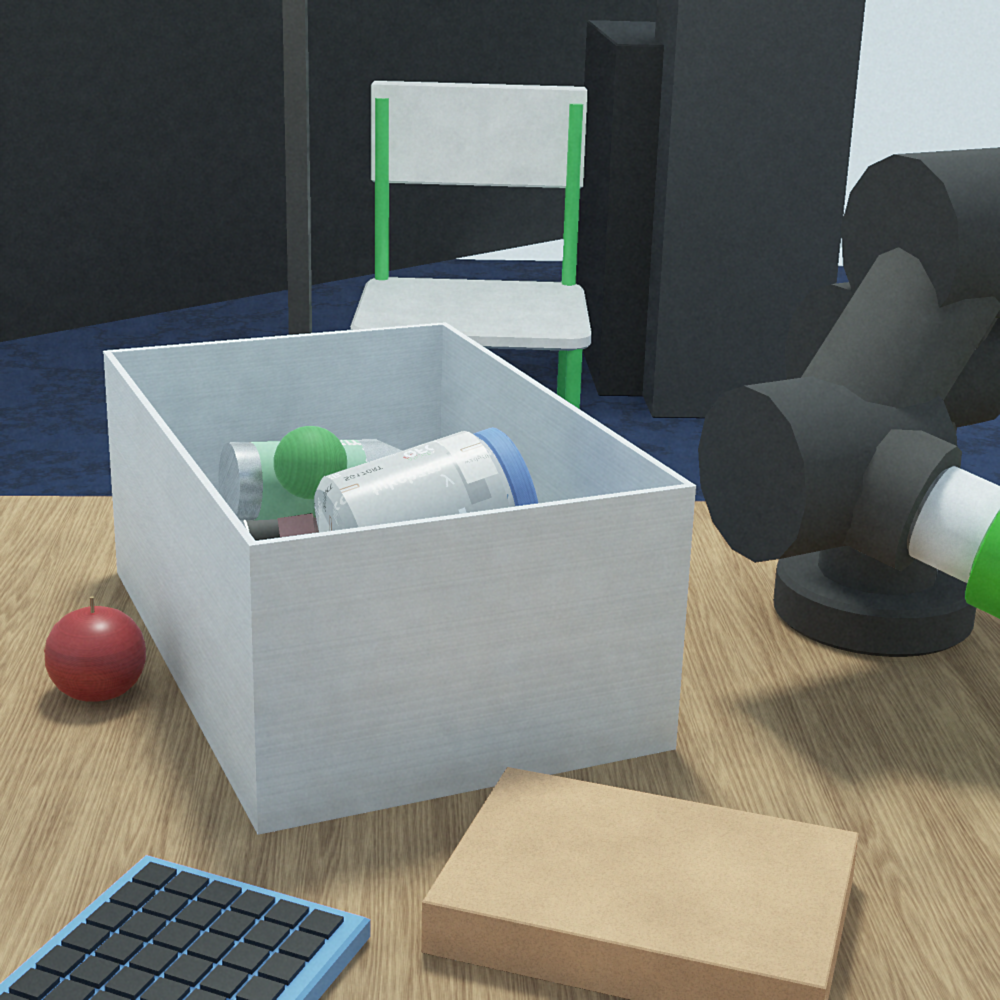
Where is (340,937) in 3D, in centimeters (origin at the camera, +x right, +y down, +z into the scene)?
(-7.6, 20.9, 77.6)

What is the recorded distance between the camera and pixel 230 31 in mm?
4708

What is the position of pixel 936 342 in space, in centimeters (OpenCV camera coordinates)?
(26.4, -9.5, 98.0)

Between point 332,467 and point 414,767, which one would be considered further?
point 332,467

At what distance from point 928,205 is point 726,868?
1.390ft

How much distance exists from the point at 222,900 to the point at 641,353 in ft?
11.149

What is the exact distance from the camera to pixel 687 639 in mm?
1125

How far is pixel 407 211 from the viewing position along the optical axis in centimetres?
538.1

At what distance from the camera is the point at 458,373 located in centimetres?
122.2

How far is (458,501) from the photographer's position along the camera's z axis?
942mm

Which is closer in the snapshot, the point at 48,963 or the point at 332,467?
the point at 48,963

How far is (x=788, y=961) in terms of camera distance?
74.1cm

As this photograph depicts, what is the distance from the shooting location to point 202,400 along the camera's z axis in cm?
118.2

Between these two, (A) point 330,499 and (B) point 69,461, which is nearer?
(A) point 330,499

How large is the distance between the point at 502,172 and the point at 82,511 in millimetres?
2043

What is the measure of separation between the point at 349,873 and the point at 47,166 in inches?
153.76

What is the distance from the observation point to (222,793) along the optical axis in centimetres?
92.0
